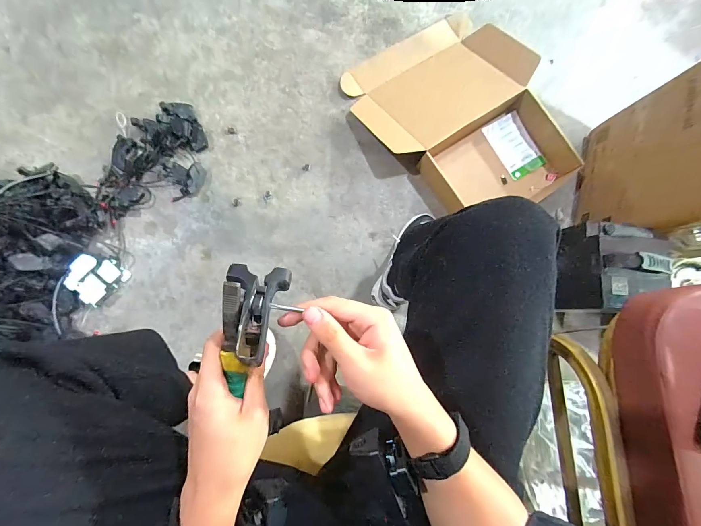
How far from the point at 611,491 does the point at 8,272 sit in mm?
1165

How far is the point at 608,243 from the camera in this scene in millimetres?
642

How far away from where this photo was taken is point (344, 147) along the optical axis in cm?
88.2

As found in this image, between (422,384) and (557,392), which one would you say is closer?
(422,384)

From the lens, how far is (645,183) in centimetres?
74.6

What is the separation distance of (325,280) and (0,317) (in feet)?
2.274

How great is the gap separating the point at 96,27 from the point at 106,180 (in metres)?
0.448

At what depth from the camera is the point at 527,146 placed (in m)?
0.961

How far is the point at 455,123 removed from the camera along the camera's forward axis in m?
0.833

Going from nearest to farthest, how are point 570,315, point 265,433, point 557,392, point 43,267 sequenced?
point 265,433 < point 557,392 < point 43,267 < point 570,315

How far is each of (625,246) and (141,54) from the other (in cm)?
123.5

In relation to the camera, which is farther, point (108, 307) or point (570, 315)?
point (570, 315)

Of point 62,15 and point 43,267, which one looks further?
point 62,15

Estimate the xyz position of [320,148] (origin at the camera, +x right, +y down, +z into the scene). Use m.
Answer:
(-0.082, -0.311, 0.874)

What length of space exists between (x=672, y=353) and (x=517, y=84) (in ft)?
2.524

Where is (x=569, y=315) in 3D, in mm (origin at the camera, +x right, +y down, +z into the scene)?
(632, 150, 935)

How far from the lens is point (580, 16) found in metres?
1.093

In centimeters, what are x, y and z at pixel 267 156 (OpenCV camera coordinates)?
(-22.1, -28.3, 85.6)

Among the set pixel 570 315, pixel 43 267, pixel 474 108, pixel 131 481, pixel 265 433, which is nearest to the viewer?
pixel 265 433

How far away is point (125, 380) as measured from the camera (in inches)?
14.63

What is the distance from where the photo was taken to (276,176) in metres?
0.850

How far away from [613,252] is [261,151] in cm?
82.4

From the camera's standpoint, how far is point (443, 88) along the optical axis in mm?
897
